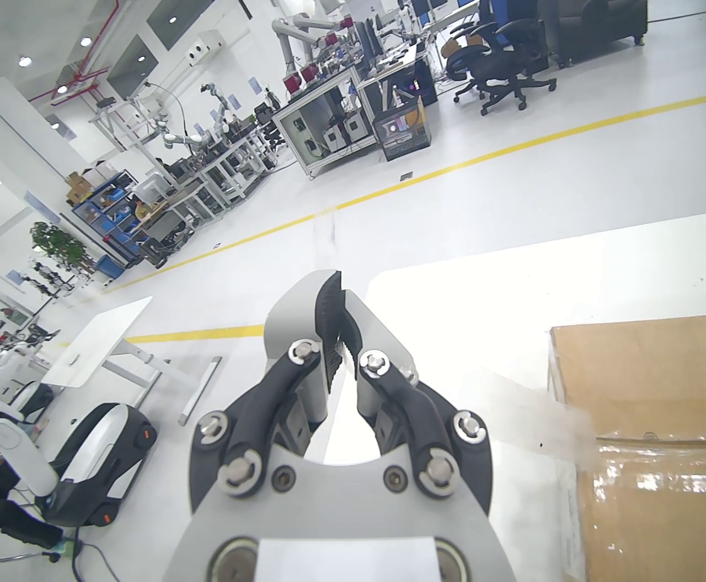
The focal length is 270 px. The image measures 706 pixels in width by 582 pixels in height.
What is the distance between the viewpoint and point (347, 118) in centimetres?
287.6

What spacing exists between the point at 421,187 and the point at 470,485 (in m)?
2.267

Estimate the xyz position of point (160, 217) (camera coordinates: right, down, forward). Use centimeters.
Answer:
(-325.9, -134.0, 459.2)

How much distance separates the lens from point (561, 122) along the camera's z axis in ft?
5.728

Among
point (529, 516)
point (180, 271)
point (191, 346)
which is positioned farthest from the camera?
point (180, 271)

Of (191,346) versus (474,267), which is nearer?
(474,267)

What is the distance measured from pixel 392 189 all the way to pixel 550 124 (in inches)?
47.70

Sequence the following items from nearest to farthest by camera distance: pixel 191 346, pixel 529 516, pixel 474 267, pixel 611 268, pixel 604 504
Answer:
pixel 604 504
pixel 529 516
pixel 611 268
pixel 474 267
pixel 191 346

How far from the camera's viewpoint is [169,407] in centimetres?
176.7

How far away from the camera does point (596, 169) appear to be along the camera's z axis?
1.342 metres

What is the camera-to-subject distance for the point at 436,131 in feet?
8.431

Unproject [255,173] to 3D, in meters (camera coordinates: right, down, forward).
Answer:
(-1.576, -2.140, 4.680)

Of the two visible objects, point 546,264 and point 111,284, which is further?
point 111,284

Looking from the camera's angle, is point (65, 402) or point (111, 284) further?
point (111, 284)

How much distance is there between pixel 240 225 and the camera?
12.113 ft

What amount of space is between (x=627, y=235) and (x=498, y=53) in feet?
9.030

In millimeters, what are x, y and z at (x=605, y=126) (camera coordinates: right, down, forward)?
(1673, -1060, 1512)

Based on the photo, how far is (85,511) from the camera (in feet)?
4.063

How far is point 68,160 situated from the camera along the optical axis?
433.7cm

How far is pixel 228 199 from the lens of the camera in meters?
4.413

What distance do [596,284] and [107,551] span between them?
2.321 m

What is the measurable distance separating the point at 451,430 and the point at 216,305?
2699 mm

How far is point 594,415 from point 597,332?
0.089 m
